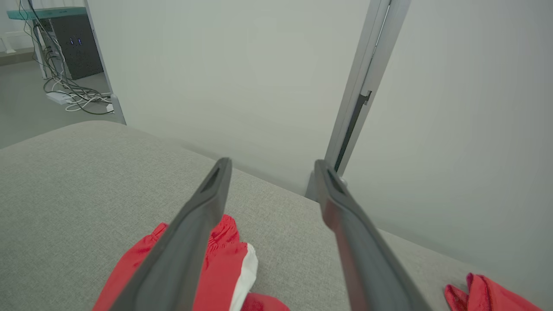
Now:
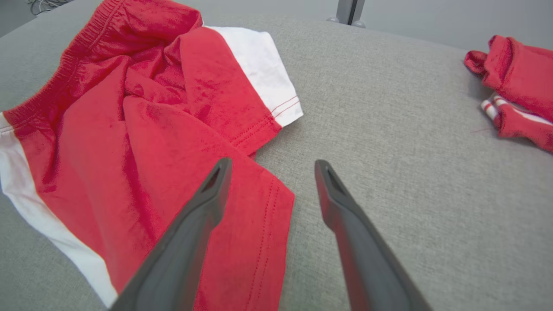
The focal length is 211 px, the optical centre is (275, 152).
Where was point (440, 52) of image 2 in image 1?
[419, 275]
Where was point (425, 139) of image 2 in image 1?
out of view
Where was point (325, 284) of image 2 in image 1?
out of view
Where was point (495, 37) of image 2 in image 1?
[473, 276]
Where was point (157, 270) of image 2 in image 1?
on the gripper
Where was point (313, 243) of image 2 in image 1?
out of view
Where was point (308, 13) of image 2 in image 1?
[297, 161]
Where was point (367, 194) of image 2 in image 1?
out of view
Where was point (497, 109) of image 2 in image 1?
out of view
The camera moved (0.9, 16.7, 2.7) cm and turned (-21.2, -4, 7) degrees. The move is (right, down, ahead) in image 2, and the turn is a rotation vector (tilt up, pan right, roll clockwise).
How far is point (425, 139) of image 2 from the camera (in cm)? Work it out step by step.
Same point in image 1: out of view, so can't triangulate
Depth by eye ≈ 18.6 cm
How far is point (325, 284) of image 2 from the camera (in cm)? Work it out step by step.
Same point in image 1: out of view, so can't triangulate
Depth by eye ≈ 13.2 cm
